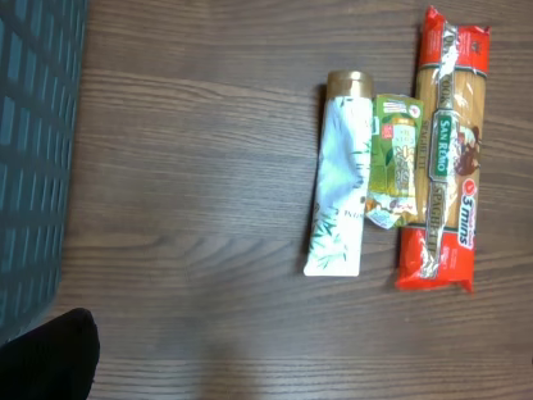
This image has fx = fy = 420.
1. Report the depth value at the green packet. (in cm)
Approximately 42.8 centimetres.
2. Any idea how wide the green packet is? (in cm)
Approximately 4.4 centimetres.
3. Tell me how long the green packet is, end to end. (in cm)
Approximately 13.8 centimetres.
